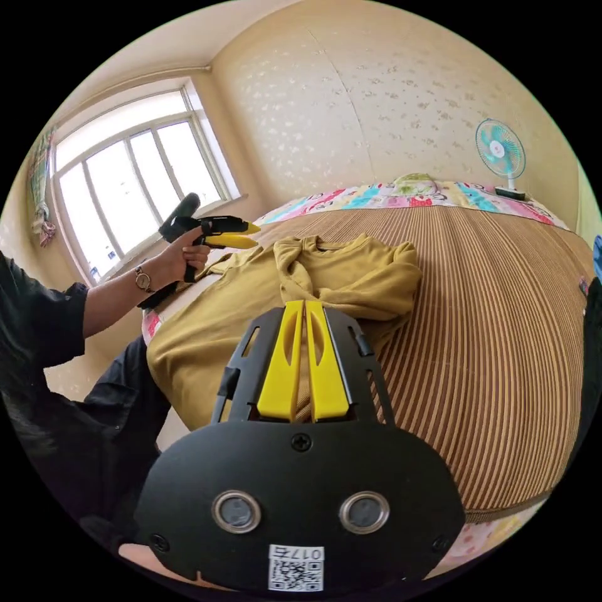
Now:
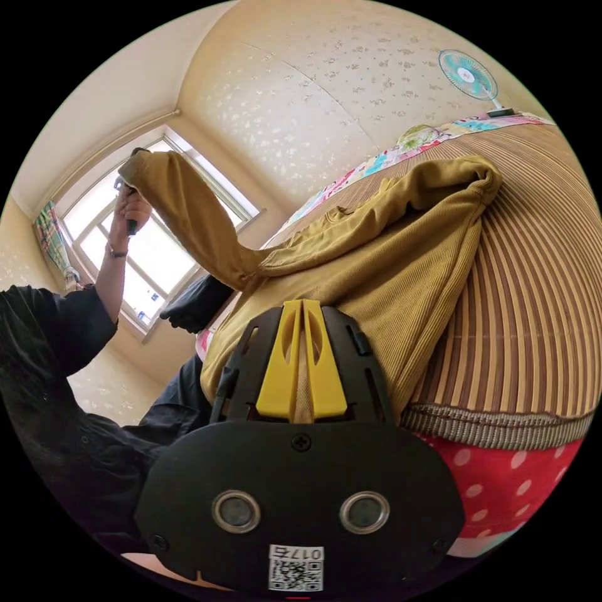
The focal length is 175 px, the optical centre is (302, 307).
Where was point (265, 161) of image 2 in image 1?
[265, 149]
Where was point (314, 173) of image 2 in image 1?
[306, 178]
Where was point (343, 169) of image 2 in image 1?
[335, 185]
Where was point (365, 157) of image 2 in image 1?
[359, 182]
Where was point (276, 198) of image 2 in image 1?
[262, 188]
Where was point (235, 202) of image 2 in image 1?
[220, 178]
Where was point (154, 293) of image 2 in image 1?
[112, 250]
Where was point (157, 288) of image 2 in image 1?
[116, 245]
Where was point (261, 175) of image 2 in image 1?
[256, 161]
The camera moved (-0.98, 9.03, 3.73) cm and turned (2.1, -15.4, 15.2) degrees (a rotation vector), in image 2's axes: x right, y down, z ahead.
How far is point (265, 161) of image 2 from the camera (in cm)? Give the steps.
Match in image 1: (265, 149)
Lens distortion: too large to triangulate
Depth ≈ 149.5 cm
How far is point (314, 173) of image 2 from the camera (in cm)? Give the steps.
Match in image 1: (306, 178)
Lens distortion: too large to triangulate
Depth ≈ 141.0 cm
